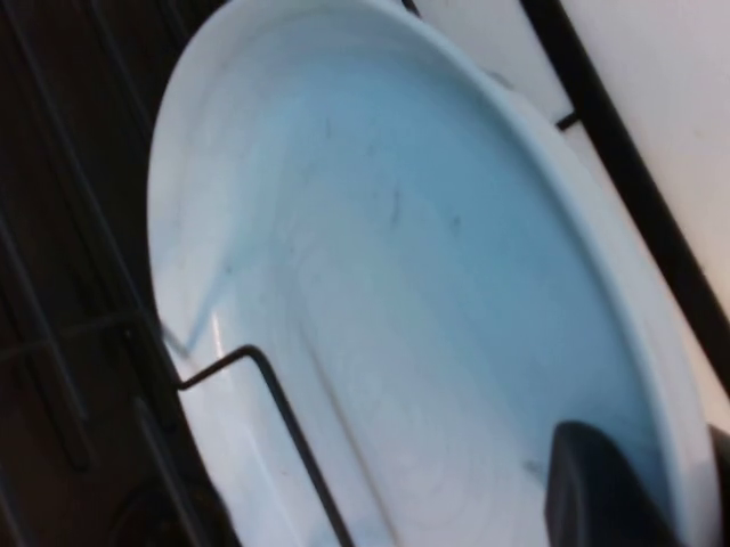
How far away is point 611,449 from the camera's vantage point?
101 millimetres

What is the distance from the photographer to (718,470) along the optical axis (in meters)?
0.100

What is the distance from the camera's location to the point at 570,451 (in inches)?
4.02

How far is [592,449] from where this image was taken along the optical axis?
0.101 meters

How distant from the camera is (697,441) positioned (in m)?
0.104

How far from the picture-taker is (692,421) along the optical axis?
10.5cm

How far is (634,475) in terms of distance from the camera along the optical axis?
0.308 ft
